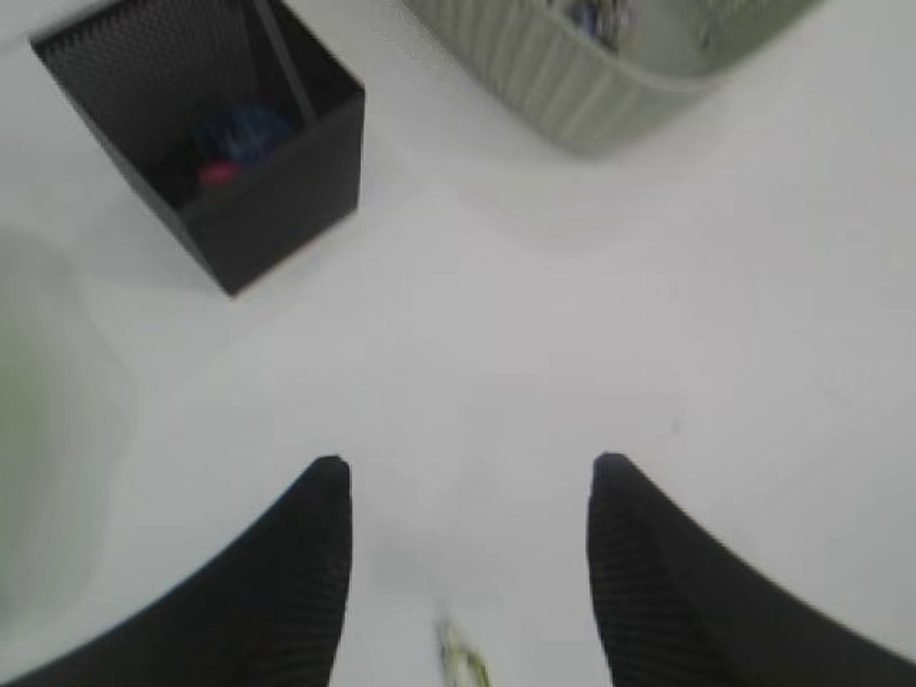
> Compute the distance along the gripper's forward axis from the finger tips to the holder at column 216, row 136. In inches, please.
7.3 in.
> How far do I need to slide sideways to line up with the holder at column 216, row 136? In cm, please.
Left by 10.0 cm.
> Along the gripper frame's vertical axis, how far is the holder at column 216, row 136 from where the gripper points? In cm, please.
Up by 4.0 cm.
